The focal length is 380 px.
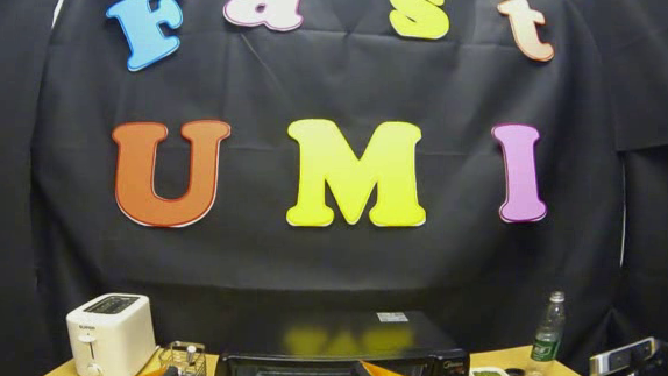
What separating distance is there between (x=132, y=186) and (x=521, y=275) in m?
1.067

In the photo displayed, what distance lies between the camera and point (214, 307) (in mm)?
826

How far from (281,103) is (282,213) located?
0.322m

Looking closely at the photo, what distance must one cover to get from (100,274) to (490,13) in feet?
4.721

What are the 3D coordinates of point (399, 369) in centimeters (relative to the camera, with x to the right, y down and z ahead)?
(9.2, 25.3, 41.1)

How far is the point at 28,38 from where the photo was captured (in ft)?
2.294

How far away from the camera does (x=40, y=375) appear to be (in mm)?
651

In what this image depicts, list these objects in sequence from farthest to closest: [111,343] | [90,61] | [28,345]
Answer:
1. [90,61]
2. [28,345]
3. [111,343]

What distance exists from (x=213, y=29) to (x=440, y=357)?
1026mm

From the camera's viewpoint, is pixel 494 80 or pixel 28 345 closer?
pixel 28 345

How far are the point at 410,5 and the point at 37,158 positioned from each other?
1207 millimetres

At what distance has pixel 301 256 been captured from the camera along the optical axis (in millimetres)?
882

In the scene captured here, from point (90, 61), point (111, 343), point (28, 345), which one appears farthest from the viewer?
point (90, 61)

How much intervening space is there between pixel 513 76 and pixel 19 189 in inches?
55.76

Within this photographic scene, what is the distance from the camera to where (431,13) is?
3.328ft

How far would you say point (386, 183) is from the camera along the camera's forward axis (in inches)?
36.24

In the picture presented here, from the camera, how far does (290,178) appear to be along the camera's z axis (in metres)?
0.902

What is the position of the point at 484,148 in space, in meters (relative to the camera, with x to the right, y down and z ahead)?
(0.406, -0.122, 0.935)

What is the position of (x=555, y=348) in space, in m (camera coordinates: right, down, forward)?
(0.461, 0.343, 0.581)

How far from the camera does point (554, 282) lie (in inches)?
36.13

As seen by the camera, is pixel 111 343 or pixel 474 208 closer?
pixel 111 343

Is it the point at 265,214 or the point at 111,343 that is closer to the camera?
the point at 111,343

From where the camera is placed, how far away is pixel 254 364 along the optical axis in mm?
399
